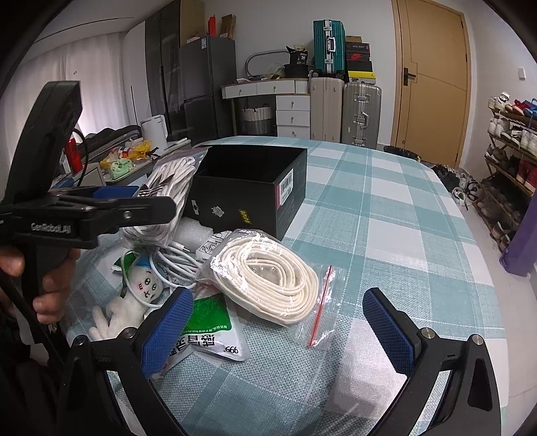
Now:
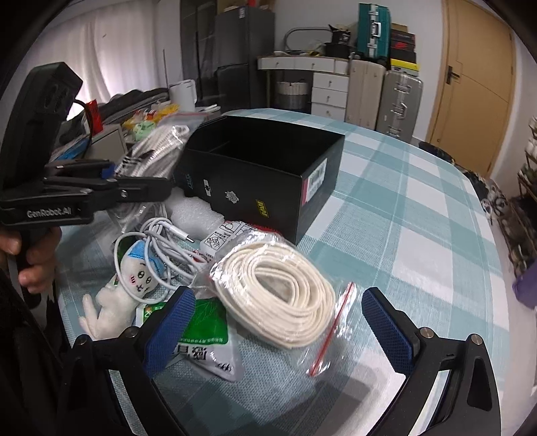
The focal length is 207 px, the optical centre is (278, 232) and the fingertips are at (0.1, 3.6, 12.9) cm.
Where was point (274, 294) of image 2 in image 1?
[265, 278]
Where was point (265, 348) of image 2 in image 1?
[265, 330]
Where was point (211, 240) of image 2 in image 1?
[205, 247]
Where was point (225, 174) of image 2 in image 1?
[210, 192]
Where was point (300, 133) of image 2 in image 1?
[269, 151]
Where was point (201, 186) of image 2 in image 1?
[190, 207]
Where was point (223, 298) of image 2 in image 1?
[222, 287]
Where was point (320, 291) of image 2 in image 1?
[303, 273]
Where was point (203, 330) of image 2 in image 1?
[209, 320]
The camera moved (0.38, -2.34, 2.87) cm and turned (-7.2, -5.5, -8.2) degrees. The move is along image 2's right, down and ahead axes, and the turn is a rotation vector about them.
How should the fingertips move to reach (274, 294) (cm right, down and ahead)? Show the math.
In image 1: (265, 278)
Lens distortion: small
Without the rotation = (265, 278) rotated by (7.2, 5.5, 8.2) degrees = (280, 250)
Parallax in y = 250 - 294 = -44 px
Pixels from centre = 250 - 232 = 18 px
Depth = (focal length × move down - pixels from centre × move ahead) / parallax = (207 × (-2.34) - 18 × 2.87) / (-44) = (-484.38 - 51.66) / (-44) = -536.04 / (-44) = 12.2 cm
Right of the camera ≈ -0.3 cm
Down from the camera ≈ 3.8 cm
Offset = (right, down, depth) - fingertips = (-0.3, 3.8, 12.2) - (0.1, 3.6, 12.9) = (-0.4, 0.2, -0.7) cm
Between the fingers? yes
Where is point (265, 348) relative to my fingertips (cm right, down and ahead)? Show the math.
In image 1: (265, 330)
Lens distortion: too large to triangulate
Estimated depth ≈ 12.2 cm
Right of the camera ≈ -0.9 cm
Down from the camera ≈ 7.8 cm
Offset = (right, down, depth) - fingertips = (-0.9, 7.8, 12.2) - (0.1, 3.6, 12.9) = (-1.0, 4.2, -0.7) cm
Between the fingers? no
